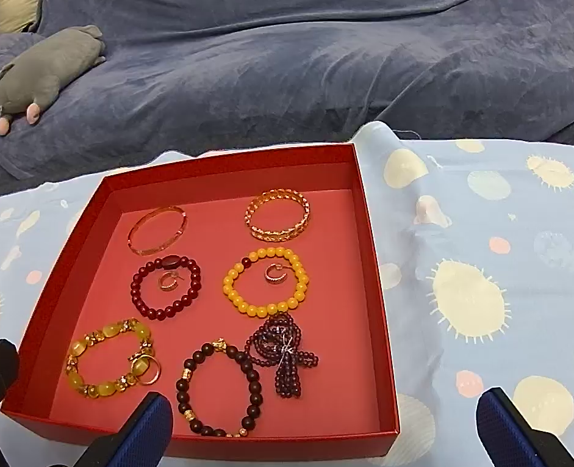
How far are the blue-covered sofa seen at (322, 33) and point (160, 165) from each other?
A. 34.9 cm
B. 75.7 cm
B. 75.7 cm
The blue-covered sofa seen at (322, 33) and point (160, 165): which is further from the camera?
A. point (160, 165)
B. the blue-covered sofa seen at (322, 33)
B. the blue-covered sofa seen at (322, 33)
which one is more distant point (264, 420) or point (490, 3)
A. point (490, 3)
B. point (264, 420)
A. point (490, 3)
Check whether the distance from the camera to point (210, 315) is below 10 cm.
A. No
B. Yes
A. No
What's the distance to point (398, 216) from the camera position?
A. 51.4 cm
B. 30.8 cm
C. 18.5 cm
B. 30.8 cm
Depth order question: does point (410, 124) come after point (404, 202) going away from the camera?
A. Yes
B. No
A. Yes
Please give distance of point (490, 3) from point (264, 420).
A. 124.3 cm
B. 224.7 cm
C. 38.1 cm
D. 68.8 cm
A. 124.3 cm
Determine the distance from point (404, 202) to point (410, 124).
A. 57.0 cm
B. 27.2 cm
A. 57.0 cm
